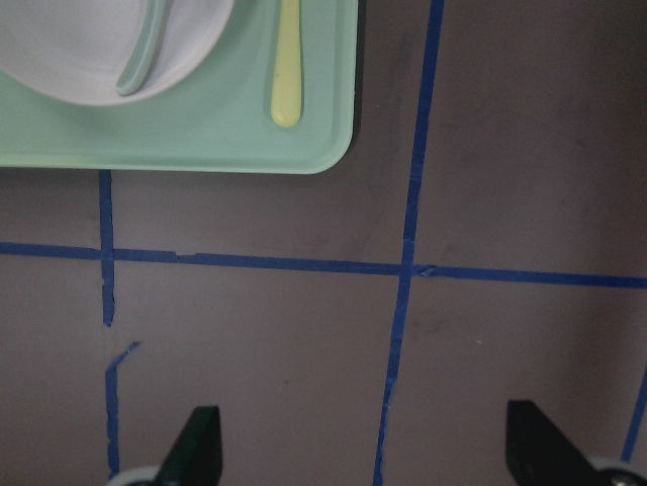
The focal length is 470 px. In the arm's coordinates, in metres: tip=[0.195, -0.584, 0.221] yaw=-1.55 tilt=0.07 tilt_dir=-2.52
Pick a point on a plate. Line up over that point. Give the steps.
Plate: pixel (64, 48)
Spot straight below the gripper: (330, 269)
Gap right in the image: about -0.188 m
Gap up in the image: about 0.172 m
Image right, in the arm's axes = (cos(yaw), sin(yaw)) = (cos(-1.55), sin(-1.55)) = (0.021, -1.000)
Image up, in the arm's axes = (-sin(yaw), cos(yaw)) = (1.000, 0.021)
Move = gap right * image right + gap up * image up = -0.188 * (0.021, -1.000) + 0.172 * (1.000, 0.021) = (0.168, 0.192) m
Target = tip + move = (0.195, -0.584) + (0.168, 0.192) = (0.363, -0.392) m
Length of the move = sqrt(0.168^2 + 0.192^2) = 0.255 m
Lined up to begin with (within 0.02 m)? 0.255 >= 0.02, so no
